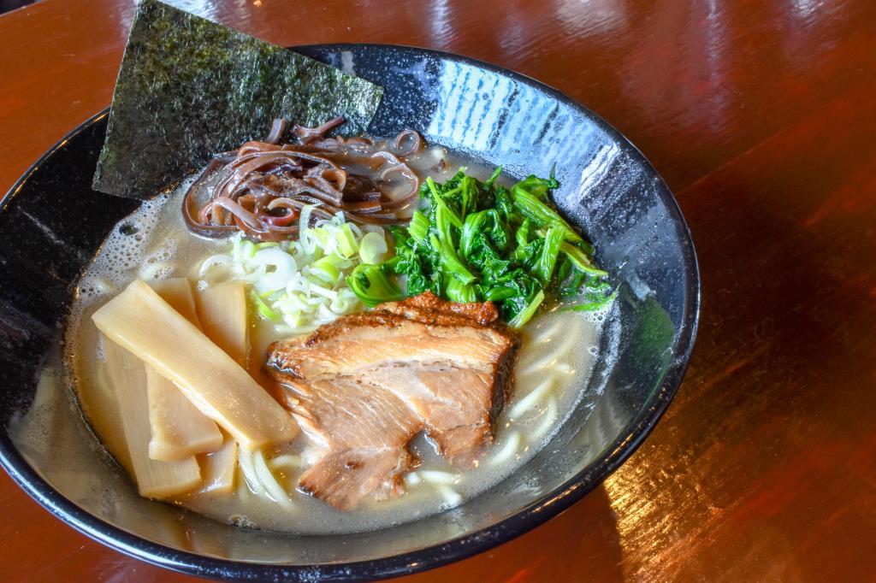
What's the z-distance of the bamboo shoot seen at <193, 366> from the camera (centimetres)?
25.7 centimetres
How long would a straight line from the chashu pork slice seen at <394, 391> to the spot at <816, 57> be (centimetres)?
24.3 centimetres
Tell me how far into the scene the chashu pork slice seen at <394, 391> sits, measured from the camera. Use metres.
0.267 metres
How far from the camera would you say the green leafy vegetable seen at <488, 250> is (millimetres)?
300 millimetres
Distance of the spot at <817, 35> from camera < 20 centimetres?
Nope
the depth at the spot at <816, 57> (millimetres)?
374 millimetres
